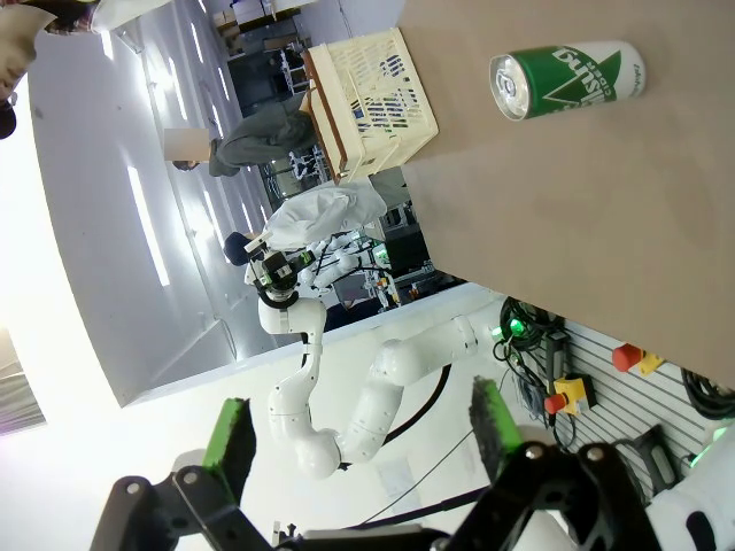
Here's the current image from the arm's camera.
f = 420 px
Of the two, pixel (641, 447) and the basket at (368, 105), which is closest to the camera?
pixel (641, 447)

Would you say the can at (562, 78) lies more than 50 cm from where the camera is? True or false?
False

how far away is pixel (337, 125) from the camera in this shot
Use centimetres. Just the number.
75.2

